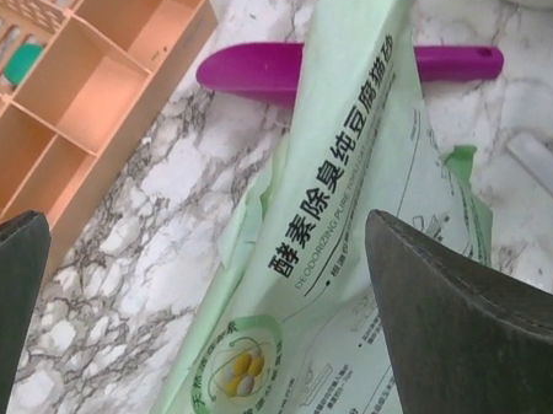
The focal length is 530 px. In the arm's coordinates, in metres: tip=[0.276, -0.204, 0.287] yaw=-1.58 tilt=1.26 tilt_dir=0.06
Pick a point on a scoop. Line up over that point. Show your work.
Scoop: pixel (253, 69)
Going straight down, the gripper lands at: (247, 263)
Error right in the image ≈ -0.020 m
Error up in the image ≈ 0.180 m
Image right, in the arm's axes = (cos(yaw), sin(yaw)) = (cos(-1.58), sin(-1.58)) = (-0.009, -1.000)
Image up, in the arm's axes = (-sin(yaw), cos(yaw)) = (1.000, -0.009)
Move = error right × image right + error up × image up = -0.020 × (-0.009, -1.000) + 0.180 × (1.000, -0.009) = (0.180, 0.018) m
Target = tip + move = (0.276, -0.204) + (0.180, 0.018) = (0.456, -0.186) m
Distance to move = √(0.180² + 0.018²) = 0.181 m
Lined up already (within 0.02 m)? 0.181 ≥ 0.02, so no
